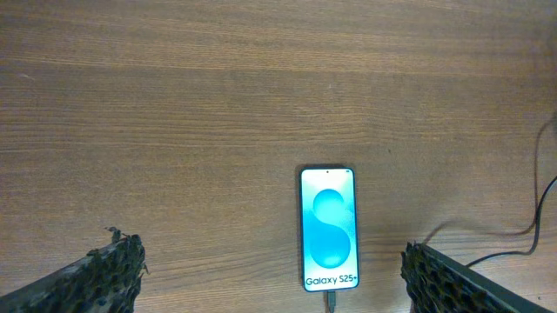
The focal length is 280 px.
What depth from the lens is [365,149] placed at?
40.6cm

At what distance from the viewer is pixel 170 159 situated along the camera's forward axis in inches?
13.97

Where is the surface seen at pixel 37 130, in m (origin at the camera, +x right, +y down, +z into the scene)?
(-0.286, -0.031, 0.331)

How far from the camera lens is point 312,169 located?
0.378 metres

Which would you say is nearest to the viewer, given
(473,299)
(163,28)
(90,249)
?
(473,299)

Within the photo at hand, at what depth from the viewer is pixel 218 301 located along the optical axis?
13.59 inches

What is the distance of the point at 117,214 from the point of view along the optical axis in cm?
33.6

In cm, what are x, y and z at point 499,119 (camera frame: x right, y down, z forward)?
(36.1, -6.1, 45.7)

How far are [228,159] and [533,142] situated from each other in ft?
1.637

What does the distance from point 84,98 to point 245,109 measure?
0.198 meters

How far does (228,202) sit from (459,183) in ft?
1.136

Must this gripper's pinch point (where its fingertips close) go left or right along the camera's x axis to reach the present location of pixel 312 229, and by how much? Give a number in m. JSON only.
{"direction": "right", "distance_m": 0.045}

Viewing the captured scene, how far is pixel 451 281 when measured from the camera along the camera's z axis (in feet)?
0.239

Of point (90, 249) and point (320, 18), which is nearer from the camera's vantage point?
point (90, 249)

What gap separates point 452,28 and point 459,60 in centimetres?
5.6

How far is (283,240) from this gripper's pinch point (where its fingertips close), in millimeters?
284

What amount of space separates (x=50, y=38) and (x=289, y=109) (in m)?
0.310

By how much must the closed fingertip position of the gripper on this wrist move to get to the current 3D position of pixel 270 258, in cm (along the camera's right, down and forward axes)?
(-1.0, 9.7, 26.8)

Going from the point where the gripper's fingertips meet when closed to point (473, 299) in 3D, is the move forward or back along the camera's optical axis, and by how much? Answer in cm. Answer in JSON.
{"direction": "back", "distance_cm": 3.0}

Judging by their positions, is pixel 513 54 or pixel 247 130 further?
pixel 513 54

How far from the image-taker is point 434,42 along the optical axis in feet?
1.479

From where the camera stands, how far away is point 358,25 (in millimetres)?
428

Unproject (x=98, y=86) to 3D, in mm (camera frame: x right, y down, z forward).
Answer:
(-225, -88, 349)

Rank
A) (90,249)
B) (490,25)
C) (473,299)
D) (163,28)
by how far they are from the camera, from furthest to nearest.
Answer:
(490,25)
(163,28)
(90,249)
(473,299)

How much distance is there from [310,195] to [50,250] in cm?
31.1

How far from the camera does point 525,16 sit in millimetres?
493

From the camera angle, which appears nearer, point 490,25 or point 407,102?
point 407,102
